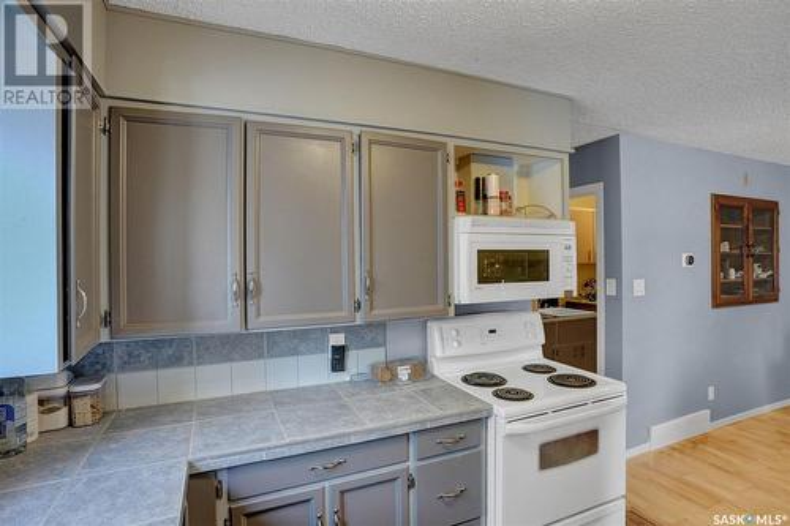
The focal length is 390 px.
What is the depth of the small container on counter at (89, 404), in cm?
141.4
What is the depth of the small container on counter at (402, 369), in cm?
188.3
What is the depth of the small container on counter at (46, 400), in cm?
138.4
